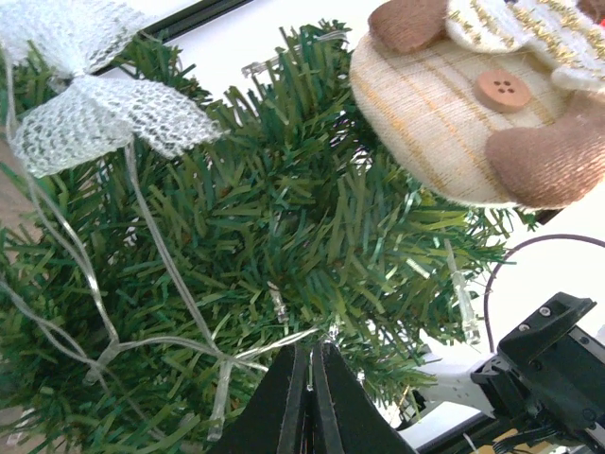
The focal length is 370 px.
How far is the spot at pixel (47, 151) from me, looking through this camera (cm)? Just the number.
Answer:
11.4
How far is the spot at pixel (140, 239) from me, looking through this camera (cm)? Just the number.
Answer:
16.4
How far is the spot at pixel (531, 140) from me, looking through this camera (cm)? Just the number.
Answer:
8.9
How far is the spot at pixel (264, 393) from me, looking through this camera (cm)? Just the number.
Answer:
6.7
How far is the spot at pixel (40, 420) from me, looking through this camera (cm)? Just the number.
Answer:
13.3
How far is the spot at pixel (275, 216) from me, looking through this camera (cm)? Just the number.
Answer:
14.1
